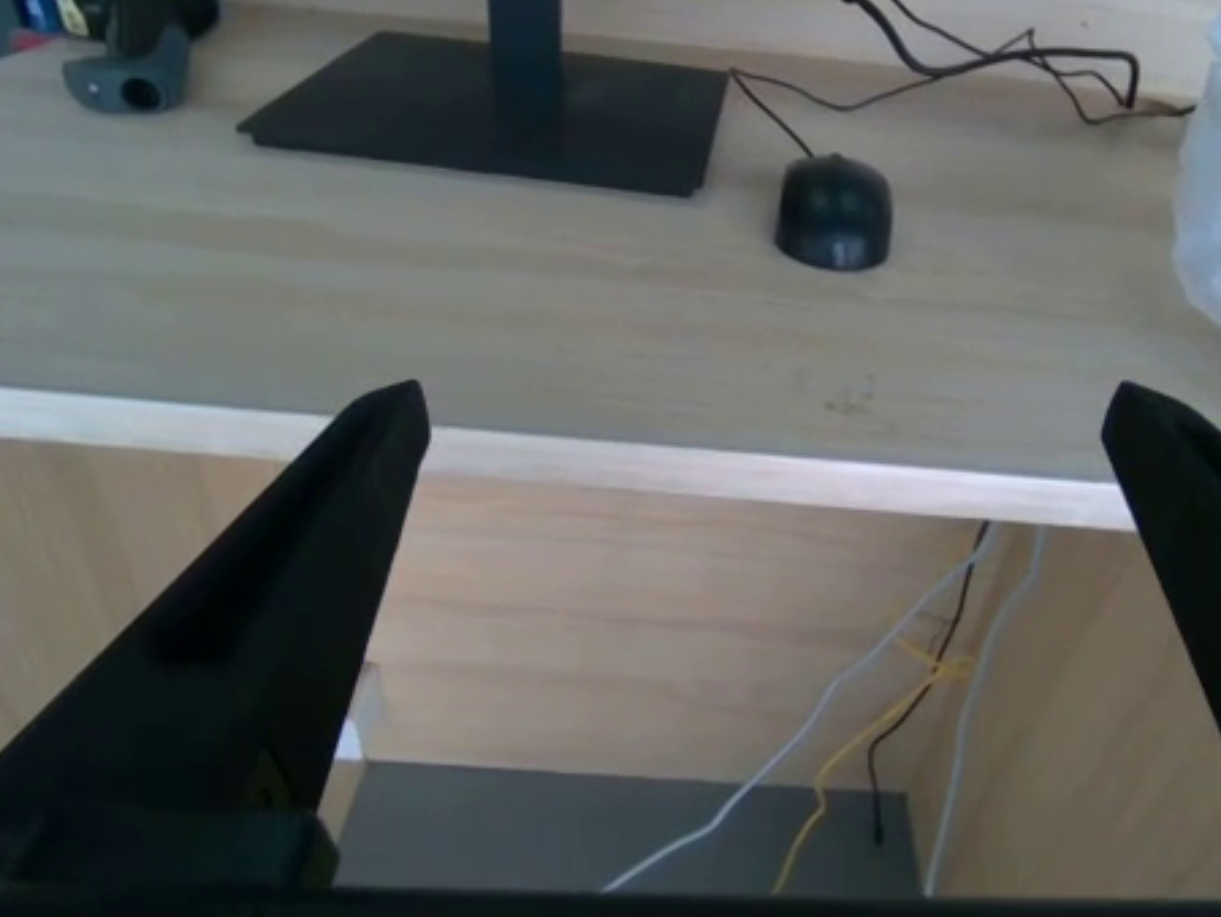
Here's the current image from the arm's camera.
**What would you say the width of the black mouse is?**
roughly 2.0 inches

